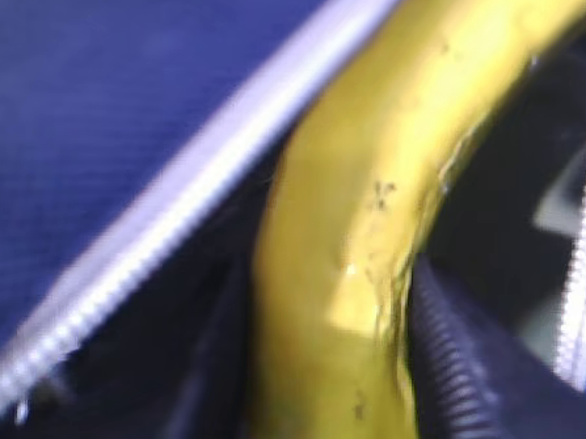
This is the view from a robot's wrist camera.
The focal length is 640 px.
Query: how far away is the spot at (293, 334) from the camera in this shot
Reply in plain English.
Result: Approximately 9.8 cm.
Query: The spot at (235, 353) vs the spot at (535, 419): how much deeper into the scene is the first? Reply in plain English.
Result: By about 3.1 cm.
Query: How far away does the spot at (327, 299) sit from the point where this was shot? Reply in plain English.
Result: Somewhere near 9.6 cm.
